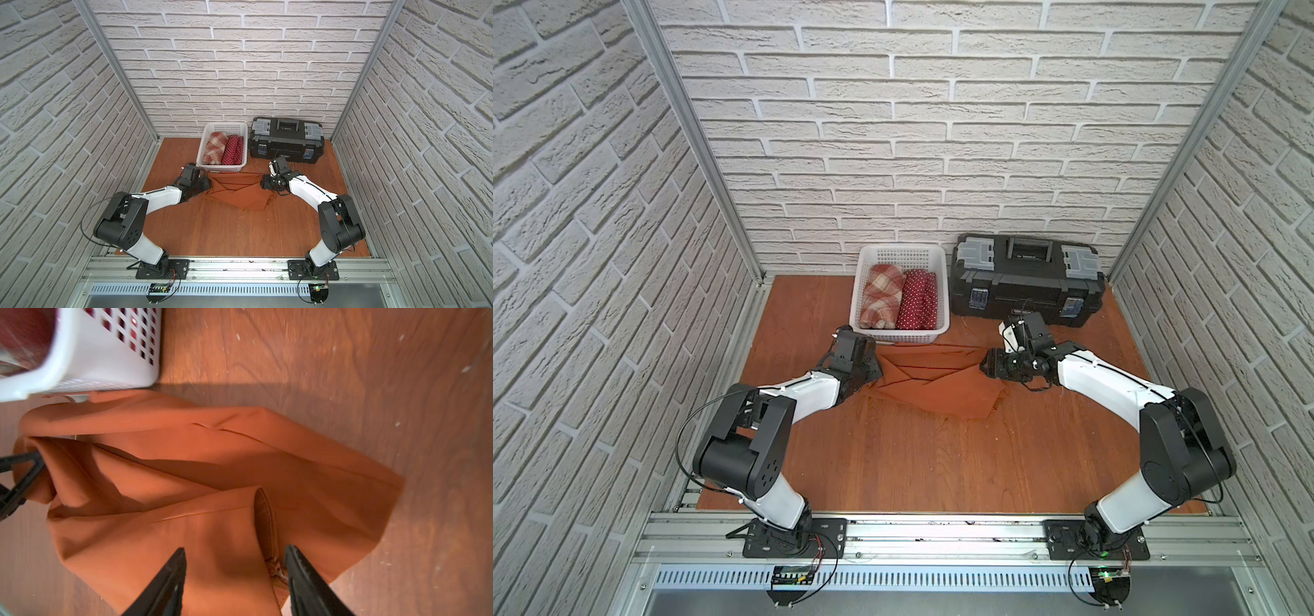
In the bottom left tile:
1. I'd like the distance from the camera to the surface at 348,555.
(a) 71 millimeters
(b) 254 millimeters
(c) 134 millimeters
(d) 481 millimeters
c
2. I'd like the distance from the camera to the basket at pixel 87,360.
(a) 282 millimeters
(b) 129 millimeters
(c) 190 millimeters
b
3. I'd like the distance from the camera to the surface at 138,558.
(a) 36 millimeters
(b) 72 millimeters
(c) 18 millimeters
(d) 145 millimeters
d
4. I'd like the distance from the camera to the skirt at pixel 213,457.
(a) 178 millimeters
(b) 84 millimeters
a
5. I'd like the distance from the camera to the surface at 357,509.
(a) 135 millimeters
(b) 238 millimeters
a
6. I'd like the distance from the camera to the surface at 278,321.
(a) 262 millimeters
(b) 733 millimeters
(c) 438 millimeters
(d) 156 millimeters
d
